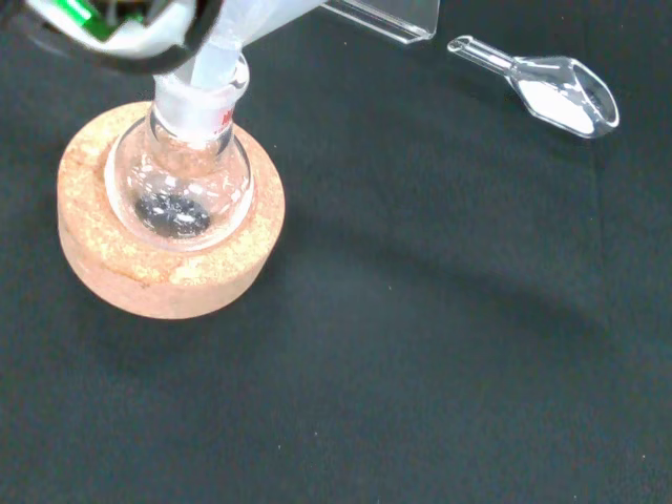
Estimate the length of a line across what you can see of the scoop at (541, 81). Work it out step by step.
Actual span ≈ 10.6 cm
Endpoints: (452, 41), (618, 116)
Span in the image = sqrt((618 - 452)^2 + (116 - 41)^2) = 182 px
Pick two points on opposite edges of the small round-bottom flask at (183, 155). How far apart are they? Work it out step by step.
Actual span ≈ 4.6 cm
Endpoints: (108, 159), (244, 152)
Span in the image = sqrt((244 - 108)^2 + (159 - 152)^2) = 136 px
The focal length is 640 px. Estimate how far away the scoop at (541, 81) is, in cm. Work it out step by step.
Depth = focal length * actual span / span in the image = 640 * 10.6 / 182 = 37.3 cm
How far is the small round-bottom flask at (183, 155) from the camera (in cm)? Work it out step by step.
Depth = focal length * actual span / span in the image = 640 * 4.6 / 136 = 21.6 cm
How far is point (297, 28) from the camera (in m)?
0.330
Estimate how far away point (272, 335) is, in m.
0.249
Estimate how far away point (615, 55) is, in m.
0.426
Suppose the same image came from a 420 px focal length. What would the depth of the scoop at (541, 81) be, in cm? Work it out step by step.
Depth = focal length * actual span / span in the image = 420 * 10.6 / 182 = 24.5 cm
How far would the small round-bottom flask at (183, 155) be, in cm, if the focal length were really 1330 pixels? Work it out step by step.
Depth = focal length * actual span / span in the image = 1330 * 4.6 / 136 = 45.0 cm
